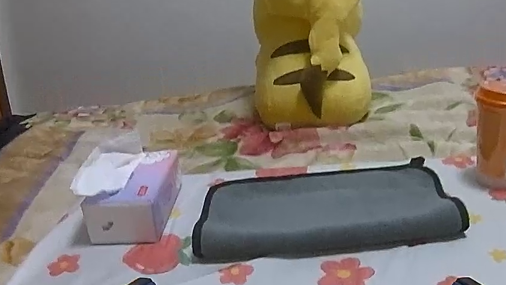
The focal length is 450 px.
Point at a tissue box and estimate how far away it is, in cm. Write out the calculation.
Pixel: (134, 214)
Edge pixels: (126, 182), (156, 241)
Span in pixels = sqrt((156 - 126)^2 + (241 - 182)^2) = 66 px
True span: about 7.6 cm
Distance from the camera = focal length * true span / span in pixels = 450 * 7.6 / 66 = 51.8 cm
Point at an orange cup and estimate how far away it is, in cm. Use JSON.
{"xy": [505, 106], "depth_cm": 52.3}
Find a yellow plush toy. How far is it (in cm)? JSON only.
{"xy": [307, 11], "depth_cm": 76.9}
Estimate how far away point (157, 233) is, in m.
0.490
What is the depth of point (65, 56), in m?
1.693
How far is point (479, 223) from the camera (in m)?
0.501
